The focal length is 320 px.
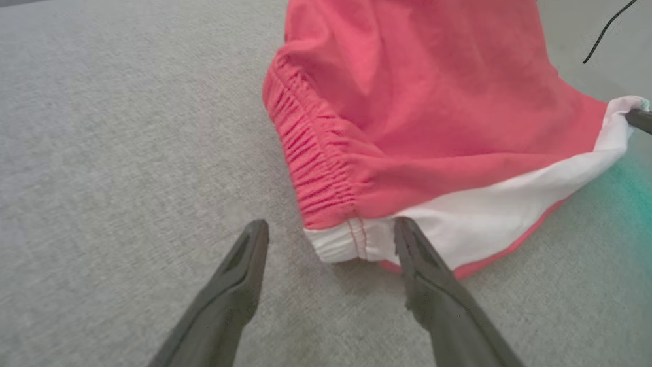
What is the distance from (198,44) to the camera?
21.9 cm

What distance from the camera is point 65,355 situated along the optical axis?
8.8 centimetres

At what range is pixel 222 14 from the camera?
0.862ft

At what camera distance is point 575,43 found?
80.1 centimetres

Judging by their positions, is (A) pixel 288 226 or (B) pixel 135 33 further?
(B) pixel 135 33

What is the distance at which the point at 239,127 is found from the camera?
6.58 inches

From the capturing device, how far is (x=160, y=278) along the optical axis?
10.8 centimetres

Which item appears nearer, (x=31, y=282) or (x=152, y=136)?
(x=31, y=282)

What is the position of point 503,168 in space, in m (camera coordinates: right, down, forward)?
(0.082, -0.007, 0.145)

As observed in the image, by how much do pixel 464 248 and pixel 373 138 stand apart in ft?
0.19

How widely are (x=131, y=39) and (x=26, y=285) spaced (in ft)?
0.56

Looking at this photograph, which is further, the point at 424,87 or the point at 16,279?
the point at 424,87

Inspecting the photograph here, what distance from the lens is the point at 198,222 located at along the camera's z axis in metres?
0.12

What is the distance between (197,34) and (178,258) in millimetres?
179

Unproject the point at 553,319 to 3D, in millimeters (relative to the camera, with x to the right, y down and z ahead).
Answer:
(108, 65, 144)

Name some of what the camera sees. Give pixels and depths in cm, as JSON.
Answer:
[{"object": "elastic waistband", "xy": [310, 154], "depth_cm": 11.7}]

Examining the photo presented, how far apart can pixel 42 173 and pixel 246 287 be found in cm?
10.8

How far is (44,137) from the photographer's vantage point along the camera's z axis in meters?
0.14
